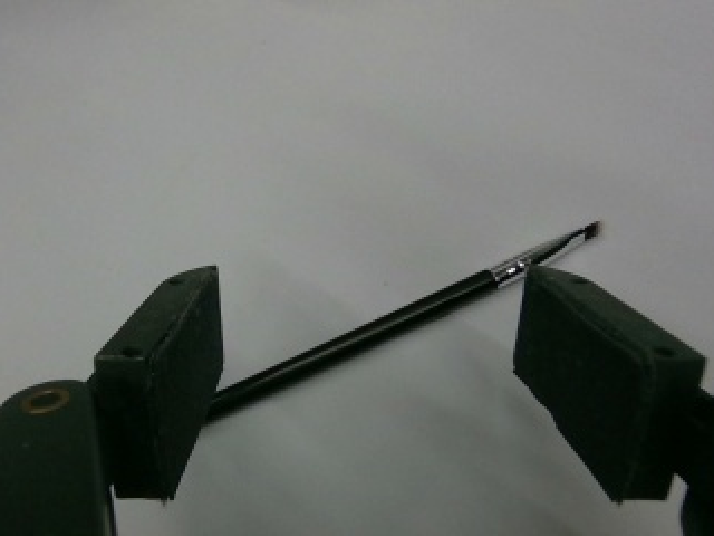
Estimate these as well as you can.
**Question:** Is the camera closer to the point at 681,429 than to the brush at 380,329? Answer in JSON.
**Answer:** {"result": true}

**Question:** Measure the brush at 380,329 to the point at 371,456, straight line. Use inches. Answer in JSON.
**Answer:** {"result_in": 1.2}

**Question:** What is the true 3D distance from the point at 681,429 to the point at 422,505 (inches)? Answer in JSON.
**Answer:** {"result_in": 2.2}

**Question:** Depth of the point at 422,505 from the viewer (inches)? Answer in JSON.
**Answer:** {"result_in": 4.1}

**Question:** Find the distance between the point at 654,331 and the point at 433,385. Use inches. Answer in JSON.
**Answer:** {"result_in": 2.2}

